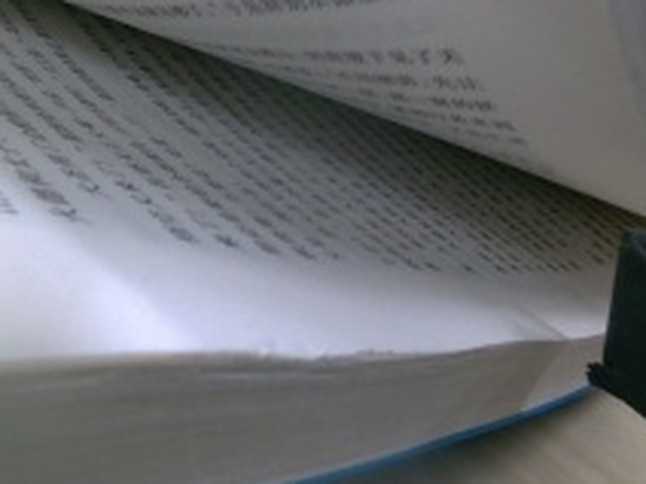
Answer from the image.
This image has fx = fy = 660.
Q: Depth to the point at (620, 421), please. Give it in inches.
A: It's roughly 7 in from the lens.
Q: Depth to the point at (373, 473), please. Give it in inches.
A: About 6 in.
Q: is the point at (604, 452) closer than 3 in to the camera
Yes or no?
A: No.
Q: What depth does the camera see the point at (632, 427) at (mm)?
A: Estimated at 173 mm.
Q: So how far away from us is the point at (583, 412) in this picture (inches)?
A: 7 in, roughly.
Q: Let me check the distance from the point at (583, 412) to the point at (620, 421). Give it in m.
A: Estimated: 0.01 m.
